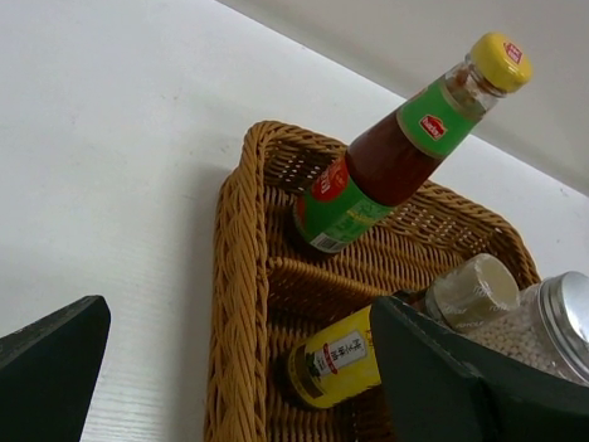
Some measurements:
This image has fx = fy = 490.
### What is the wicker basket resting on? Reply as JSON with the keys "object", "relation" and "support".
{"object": "wicker basket", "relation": "on", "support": "white surface"}

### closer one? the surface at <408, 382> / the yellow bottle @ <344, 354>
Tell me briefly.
the surface at <408, 382>

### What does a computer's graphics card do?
It produces the images that a computer shows on its screen.

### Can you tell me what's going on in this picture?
A gripper with two dark fingers is positioned over a wicker basket holding a bottle of red-brown sauce, a yellow-labelled container and a couple of jars, all on a white surface.

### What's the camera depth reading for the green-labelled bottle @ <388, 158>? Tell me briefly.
The depth is 30.6 cm.

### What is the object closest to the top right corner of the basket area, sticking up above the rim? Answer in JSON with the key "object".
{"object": "sauce bottle with a yellow cap"}

